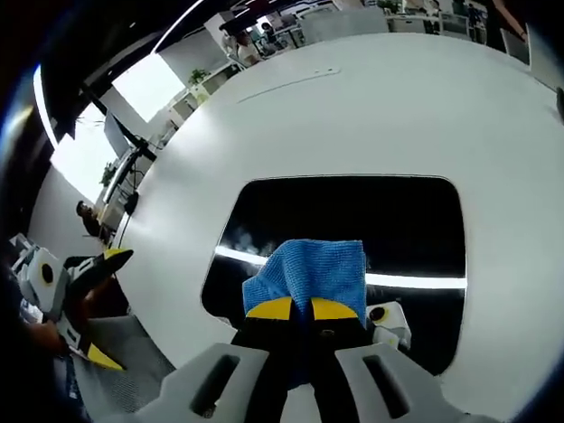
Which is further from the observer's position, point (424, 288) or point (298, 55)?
point (298, 55)

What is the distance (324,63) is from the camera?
1.276 feet

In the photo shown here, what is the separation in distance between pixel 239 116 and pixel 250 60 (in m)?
2.831

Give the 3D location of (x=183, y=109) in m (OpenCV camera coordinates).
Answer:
(-2.624, -2.661, 3.978)

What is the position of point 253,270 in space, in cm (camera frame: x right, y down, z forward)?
(-2.6, 5.3, 16.3)

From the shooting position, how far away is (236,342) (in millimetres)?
62

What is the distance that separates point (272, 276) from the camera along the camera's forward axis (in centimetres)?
11.8

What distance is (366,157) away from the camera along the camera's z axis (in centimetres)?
17.4

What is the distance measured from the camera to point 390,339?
3.35 inches

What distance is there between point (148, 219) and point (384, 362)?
0.470 m

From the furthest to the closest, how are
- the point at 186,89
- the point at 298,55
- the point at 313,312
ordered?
the point at 186,89 > the point at 298,55 > the point at 313,312

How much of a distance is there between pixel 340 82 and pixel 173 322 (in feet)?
1.529

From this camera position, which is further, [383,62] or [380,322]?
[383,62]

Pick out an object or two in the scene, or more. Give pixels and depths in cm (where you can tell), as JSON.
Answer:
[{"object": "white table", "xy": [425, 102], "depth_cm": 17.5}, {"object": "blue cleaning cloth", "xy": [312, 274], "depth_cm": 10.6}, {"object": "dark rectangular mirror", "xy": [352, 215]}]

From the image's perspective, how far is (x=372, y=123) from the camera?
0.642ft

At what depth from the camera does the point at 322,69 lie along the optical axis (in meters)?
0.367

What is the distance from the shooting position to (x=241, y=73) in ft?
2.802

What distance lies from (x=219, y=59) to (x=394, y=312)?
6.258 m
